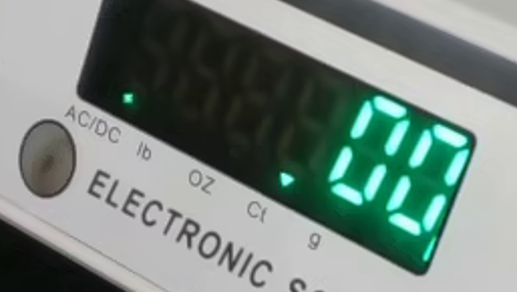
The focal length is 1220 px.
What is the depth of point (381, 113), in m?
0.20
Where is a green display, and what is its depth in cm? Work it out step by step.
Position in the image: (371, 166)
Edge pixels: (242, 182), (302, 55)
Size in the image = sqrt((302 - 242)^2 + (182 - 55)^2) = 140 px
Real size ≈ 2.5 cm
Distance from the camera = focal length * real size / size in the image = 1220 * 2.5 / 140 = 21.8 cm
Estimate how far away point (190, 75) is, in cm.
21.7
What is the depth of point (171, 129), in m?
0.22
